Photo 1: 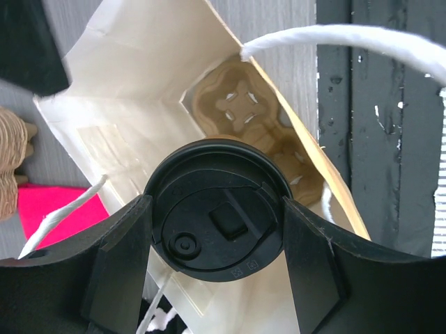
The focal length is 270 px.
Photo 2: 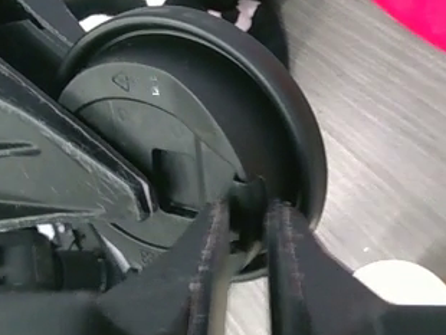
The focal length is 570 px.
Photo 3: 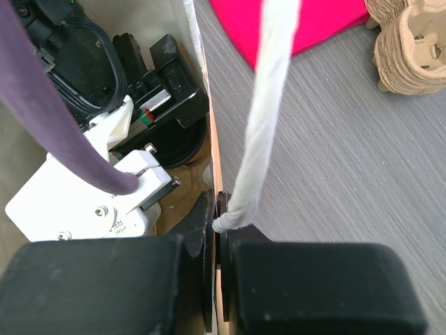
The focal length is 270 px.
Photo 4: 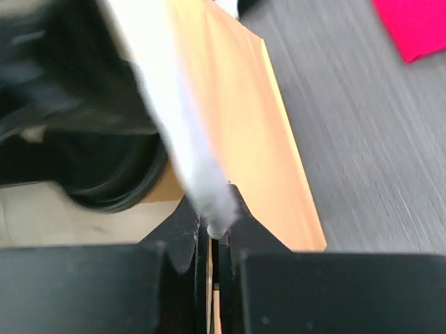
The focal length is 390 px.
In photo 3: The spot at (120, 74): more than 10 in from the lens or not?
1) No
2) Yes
1) No
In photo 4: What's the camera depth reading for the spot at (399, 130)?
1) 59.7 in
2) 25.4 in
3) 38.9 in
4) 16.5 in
4) 16.5 in
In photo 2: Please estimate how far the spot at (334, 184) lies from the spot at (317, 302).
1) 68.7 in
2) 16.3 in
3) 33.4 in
2) 16.3 in
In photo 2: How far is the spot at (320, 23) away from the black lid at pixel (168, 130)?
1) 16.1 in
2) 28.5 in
1) 16.1 in
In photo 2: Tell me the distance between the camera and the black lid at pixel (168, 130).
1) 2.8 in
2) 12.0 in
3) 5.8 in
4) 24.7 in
3) 5.8 in
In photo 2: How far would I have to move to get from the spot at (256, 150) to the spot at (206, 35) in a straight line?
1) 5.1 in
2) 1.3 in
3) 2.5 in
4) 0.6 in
2) 1.3 in
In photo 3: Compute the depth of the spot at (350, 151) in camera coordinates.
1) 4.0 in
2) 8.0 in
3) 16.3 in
3) 16.3 in
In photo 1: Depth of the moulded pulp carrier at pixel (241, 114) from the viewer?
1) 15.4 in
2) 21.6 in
1) 15.4 in
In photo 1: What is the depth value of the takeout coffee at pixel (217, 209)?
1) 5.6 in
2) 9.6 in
1) 5.6 in
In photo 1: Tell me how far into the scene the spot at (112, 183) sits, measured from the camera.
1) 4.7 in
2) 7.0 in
2) 7.0 in
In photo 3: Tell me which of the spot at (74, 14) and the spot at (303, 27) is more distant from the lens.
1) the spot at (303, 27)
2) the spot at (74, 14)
1) the spot at (303, 27)
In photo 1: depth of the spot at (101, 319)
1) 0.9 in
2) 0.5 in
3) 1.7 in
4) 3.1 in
4) 3.1 in
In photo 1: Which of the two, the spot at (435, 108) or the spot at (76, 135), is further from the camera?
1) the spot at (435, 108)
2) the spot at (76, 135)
1) the spot at (435, 108)
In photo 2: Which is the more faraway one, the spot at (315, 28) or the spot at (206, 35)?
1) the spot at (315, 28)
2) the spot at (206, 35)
1) the spot at (315, 28)
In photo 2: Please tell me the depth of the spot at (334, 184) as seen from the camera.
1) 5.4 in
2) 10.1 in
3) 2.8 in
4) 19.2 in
4) 19.2 in
